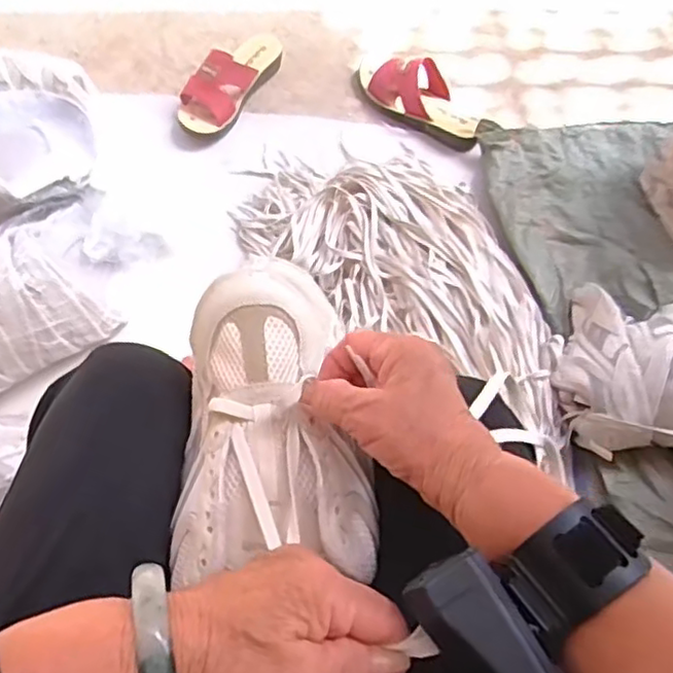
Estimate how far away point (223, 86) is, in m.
1.030
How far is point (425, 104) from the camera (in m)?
1.022
